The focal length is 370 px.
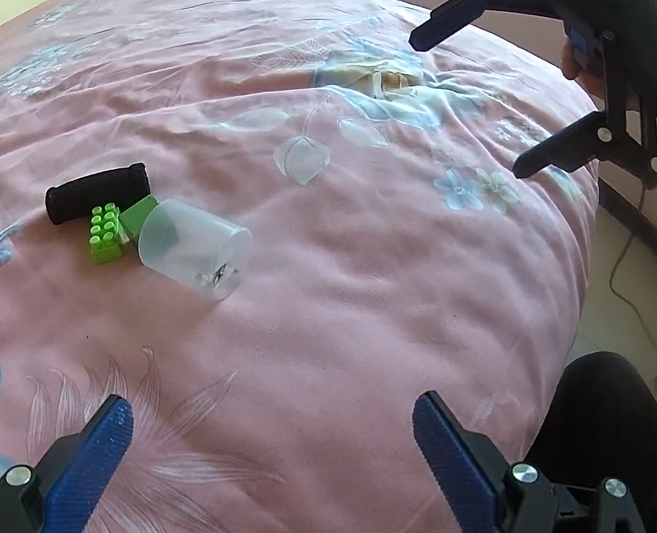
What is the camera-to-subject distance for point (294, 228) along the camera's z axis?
0.844ft

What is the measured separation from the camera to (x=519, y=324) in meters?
0.229

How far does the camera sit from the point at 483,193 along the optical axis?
11.45 inches

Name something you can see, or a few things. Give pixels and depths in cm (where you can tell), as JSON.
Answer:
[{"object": "black cylinder", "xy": [96, 192], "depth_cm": 23.5}, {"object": "pink floral bedspread", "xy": [272, 331], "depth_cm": 20.6}, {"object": "translucent plastic cup", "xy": [195, 249], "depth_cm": 20.1}, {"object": "cable", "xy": [611, 280]}, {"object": "green toy brick", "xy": [105, 232], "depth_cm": 22.9}]

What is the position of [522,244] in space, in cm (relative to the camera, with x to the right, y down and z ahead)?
(15.8, -2.0, 26.9)

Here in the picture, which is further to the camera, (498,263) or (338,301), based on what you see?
(498,263)

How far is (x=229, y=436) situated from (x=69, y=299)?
0.151m

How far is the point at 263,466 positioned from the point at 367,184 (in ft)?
0.698

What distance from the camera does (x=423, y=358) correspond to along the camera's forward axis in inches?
8.03

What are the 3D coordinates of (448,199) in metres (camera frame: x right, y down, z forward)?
(0.096, -0.054, 0.281)

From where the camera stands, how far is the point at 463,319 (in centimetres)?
22.2

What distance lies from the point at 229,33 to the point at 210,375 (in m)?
0.538

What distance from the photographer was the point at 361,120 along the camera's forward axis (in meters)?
0.335

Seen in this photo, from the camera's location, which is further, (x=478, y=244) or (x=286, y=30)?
(x=286, y=30)

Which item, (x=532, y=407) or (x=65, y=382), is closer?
(x=65, y=382)

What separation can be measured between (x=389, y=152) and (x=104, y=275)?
249mm

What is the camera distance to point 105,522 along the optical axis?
0.128 m

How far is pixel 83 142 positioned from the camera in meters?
0.311
